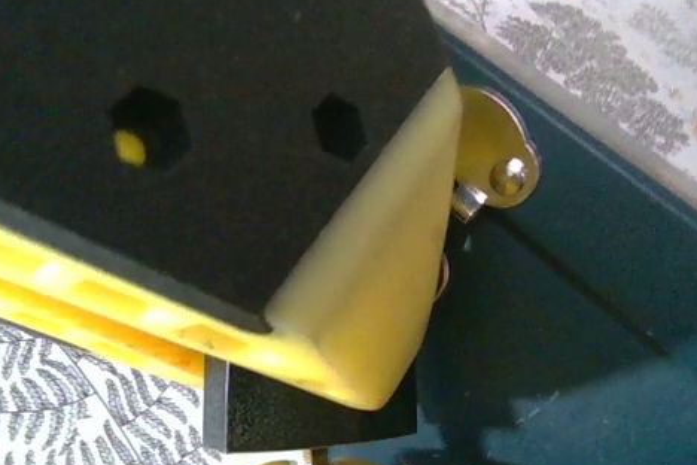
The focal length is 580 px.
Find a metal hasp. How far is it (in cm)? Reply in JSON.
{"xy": [498, 160], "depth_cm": 8.3}
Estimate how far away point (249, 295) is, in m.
0.04
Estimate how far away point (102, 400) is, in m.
0.17
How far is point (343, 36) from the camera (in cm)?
5.1
